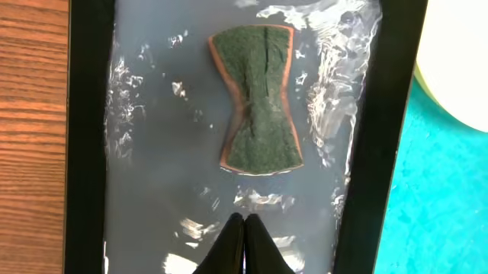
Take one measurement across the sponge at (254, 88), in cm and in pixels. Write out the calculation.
Physical size ~ 8.8 cm
Edges: (250, 25), (261, 174)
Size in the image = sqrt((261 - 250)**2 + (174 - 25)**2) = 149 px
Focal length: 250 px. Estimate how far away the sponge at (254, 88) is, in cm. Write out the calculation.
Depth = focal length * physical size / size in the image = 250 * 8.8 / 149 = 14.8 cm
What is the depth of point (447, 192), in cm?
19.6
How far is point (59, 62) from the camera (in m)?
0.16
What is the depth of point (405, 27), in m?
0.15
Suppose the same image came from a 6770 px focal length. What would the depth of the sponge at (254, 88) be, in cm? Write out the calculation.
Depth = focal length * physical size / size in the image = 6770 * 8.8 / 149 = 399.8 cm
